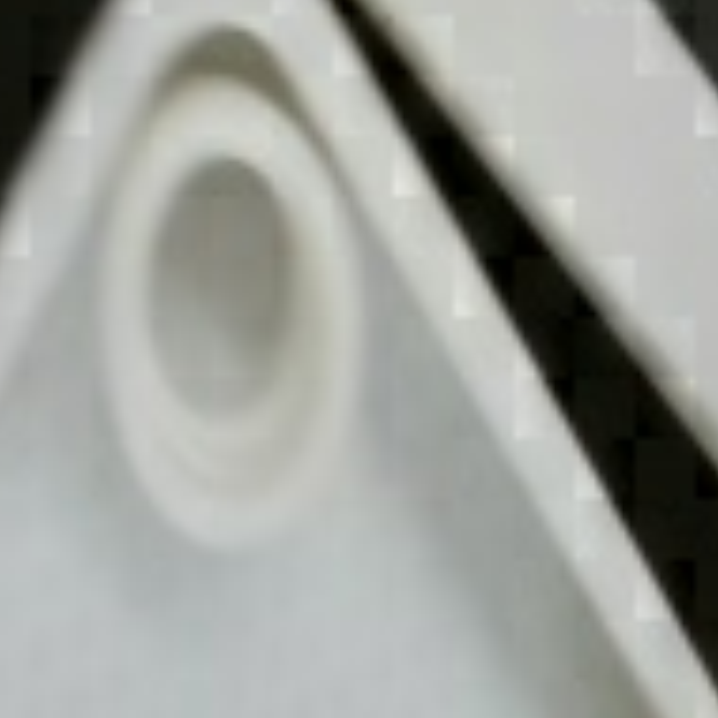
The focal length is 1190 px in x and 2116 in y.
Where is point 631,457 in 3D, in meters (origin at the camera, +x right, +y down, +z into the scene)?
(0.045, 0.009, 0.200)

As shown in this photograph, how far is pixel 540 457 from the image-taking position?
172 mm

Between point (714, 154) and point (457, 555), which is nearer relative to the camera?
point (714, 154)

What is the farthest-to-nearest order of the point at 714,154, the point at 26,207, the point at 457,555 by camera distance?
the point at 457,555 → the point at 714,154 → the point at 26,207

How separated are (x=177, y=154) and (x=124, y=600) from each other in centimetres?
4.9

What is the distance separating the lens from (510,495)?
19.7 cm

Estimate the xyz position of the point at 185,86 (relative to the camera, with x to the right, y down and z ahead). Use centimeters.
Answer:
(-2.3, -2.0, 15.6)

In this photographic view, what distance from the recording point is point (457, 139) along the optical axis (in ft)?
0.612

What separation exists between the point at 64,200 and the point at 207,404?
0.031m

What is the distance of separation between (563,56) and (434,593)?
5.7cm

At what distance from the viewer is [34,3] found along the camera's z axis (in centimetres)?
17.3

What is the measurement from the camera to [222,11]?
0.501ft

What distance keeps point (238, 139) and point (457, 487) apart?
0.057 metres

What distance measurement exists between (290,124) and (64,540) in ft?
0.177

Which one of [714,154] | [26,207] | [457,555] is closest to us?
[26,207]

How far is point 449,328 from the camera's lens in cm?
16.9

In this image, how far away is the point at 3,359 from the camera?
15.0cm

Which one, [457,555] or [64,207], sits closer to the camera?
[64,207]

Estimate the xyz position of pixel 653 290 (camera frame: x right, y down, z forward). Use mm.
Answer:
(42, -5, 170)

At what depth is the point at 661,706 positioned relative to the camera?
0.186 m

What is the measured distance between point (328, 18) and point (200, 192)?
30 mm

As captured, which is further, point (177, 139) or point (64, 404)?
point (64, 404)

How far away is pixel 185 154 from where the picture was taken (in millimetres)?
153
